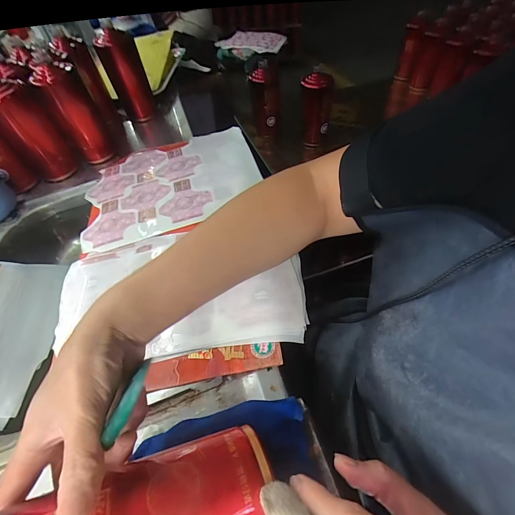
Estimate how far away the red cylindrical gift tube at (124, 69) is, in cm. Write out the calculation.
Opposite edges: (106, 27), (147, 120)
True size ≈ 21.9 cm
Size in pixels = sqrt((147 - 106)^2 + (120 - 27)^2) = 102 px
Focal length ≈ 290 px
Distance from the camera = focal length * true size / size in pixels = 290 * 21.9 / 102 = 62.3 cm
